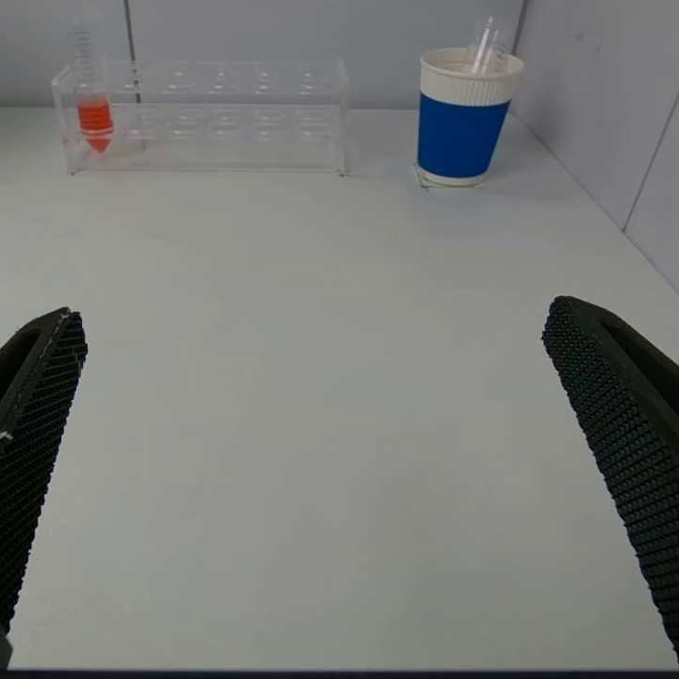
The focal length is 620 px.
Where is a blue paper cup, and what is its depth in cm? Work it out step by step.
Location: (466, 100)
Edges: (420, 115), (504, 119)
Span in pixels = √((504 − 420)² + (119 − 115)²) = 84 px
Actual span ≈ 6.3 cm
Distance from the camera = focal length × actual span / span in pixels = 620 × 6.3 / 84 = 46.5 cm
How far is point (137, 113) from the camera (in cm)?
57.5
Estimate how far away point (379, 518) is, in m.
0.26
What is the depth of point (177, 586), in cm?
23.1
